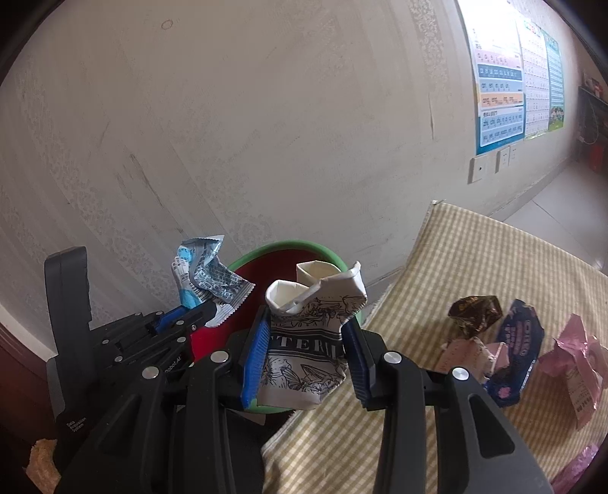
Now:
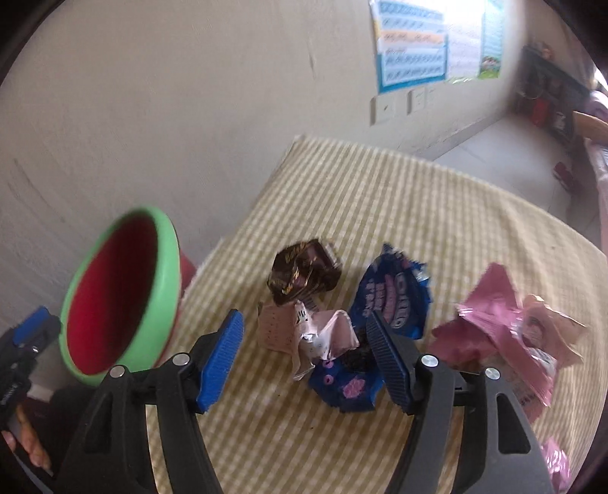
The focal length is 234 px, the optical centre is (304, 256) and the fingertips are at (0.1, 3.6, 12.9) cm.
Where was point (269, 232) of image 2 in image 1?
[433, 284]
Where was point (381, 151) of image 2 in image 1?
[499, 222]
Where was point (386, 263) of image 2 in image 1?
[518, 314]
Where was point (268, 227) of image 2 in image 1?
[431, 280]
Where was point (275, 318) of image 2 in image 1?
[457, 349]
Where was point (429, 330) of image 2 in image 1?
[539, 356]
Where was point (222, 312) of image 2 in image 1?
[401, 347]
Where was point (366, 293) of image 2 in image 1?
[505, 333]
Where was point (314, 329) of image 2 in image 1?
[492, 354]
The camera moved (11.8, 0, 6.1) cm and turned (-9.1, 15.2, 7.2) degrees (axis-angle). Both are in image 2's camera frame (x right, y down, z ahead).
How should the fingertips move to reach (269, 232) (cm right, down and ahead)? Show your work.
In image 1: (433, 284)
Lens distortion: too large to triangulate
Depth ~ 22.2 cm
Right of the camera = (x - centre x) * depth / focal length = (269 - 304) * 22.2 / 234 = -3.3 cm
Down from the camera = (y - centre y) * depth / focal length = (232 - 256) * 22.2 / 234 = -2.3 cm
Offset = (right, down, depth) - fingertips = (-3.3, -2.3, 22.2) - (0.1, 3.6, 12.9) = (-3.4, -5.9, 9.3) cm
If I closed now, would that point be between the fingertips? no
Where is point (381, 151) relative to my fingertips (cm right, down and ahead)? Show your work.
In image 1: (499, 222)
Lens distortion: too large to triangulate
Depth ~ 26.2 cm
Right of the camera ~ 9.7 cm
Down from the camera ~ -13.2 cm
Offset = (right, down, depth) - fingertips = (9.7, -13.2, 26.2) - (0.1, 3.6, 12.9) = (9.6, -16.8, 13.3) cm
If I closed now, would that point be between the fingertips? no
